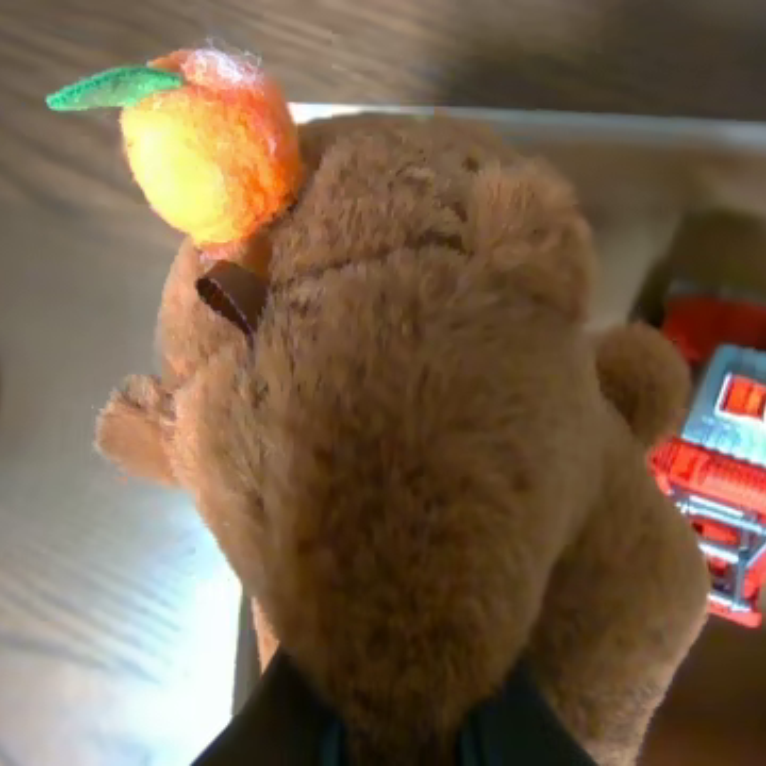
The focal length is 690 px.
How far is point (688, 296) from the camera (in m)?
0.22
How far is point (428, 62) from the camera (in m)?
0.25
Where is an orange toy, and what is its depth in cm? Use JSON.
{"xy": [209, 128], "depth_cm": 8.2}
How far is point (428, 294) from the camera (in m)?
0.08
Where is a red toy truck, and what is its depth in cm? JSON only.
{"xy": [762, 443], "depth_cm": 17.5}
